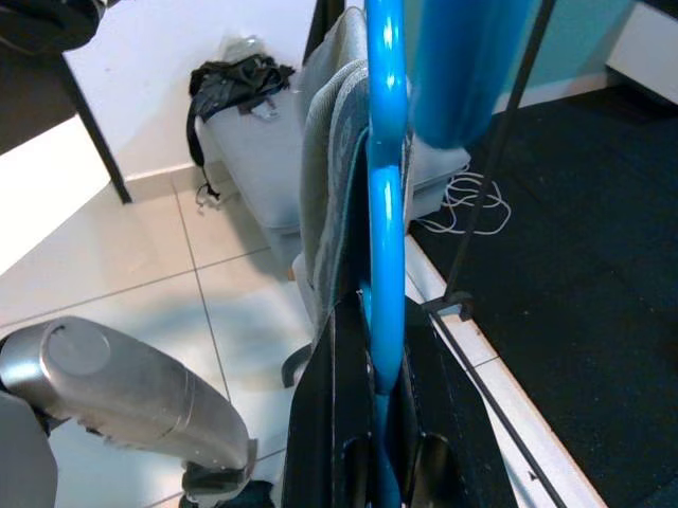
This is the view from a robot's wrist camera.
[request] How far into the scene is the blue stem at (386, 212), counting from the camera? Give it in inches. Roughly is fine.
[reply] roughly 3 inches
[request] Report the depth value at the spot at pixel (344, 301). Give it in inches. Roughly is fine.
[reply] roughly 3 inches
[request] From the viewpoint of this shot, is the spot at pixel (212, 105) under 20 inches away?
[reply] nope
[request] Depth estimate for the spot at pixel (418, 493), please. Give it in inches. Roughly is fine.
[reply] roughly 3 inches
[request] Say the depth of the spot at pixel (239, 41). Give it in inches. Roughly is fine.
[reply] roughly 44 inches
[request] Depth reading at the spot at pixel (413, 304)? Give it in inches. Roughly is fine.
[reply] roughly 3 inches
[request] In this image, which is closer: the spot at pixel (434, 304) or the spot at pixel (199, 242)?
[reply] the spot at pixel (434, 304)
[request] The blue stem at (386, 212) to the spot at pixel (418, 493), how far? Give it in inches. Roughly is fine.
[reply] roughly 2 inches
